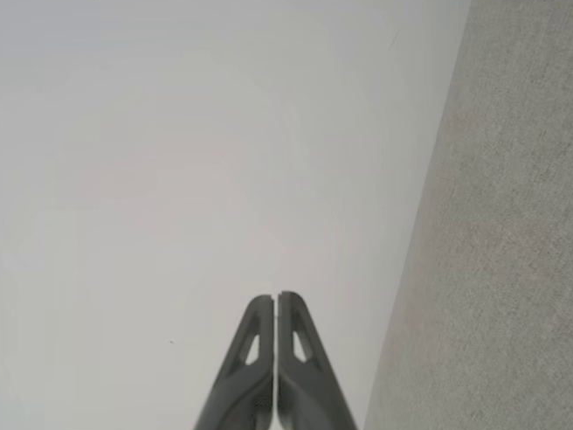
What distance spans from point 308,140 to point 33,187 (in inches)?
13.83

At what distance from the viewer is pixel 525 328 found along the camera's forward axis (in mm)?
230

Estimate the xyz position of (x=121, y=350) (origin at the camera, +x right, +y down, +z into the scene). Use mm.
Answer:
(-249, 204, 637)

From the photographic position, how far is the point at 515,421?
23.3cm

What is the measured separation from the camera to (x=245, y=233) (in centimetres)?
58.8

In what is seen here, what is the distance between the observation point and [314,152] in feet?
1.82

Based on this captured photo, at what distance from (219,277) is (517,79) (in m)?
0.45

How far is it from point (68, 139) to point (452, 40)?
1.547 ft

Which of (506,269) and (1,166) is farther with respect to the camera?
(1,166)

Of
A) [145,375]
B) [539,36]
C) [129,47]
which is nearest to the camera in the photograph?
[539,36]

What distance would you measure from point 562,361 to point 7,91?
0.57 metres

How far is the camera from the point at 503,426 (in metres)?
0.24

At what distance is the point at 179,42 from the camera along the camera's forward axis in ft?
1.60

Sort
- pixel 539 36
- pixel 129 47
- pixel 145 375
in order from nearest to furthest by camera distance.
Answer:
pixel 539 36 → pixel 129 47 → pixel 145 375

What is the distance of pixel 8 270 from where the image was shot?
0.57 meters

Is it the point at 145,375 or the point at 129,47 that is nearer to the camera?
the point at 129,47

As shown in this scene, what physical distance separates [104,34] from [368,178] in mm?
358

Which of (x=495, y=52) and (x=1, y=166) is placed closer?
(x=495, y=52)

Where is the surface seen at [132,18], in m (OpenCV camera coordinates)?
(-0.170, -0.216, 0.473)

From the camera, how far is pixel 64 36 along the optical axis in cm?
47.1

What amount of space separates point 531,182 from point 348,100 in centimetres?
32.9

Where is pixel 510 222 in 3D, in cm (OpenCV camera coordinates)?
(12.6, 0.4, 25.0)

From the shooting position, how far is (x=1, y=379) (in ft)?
2.06
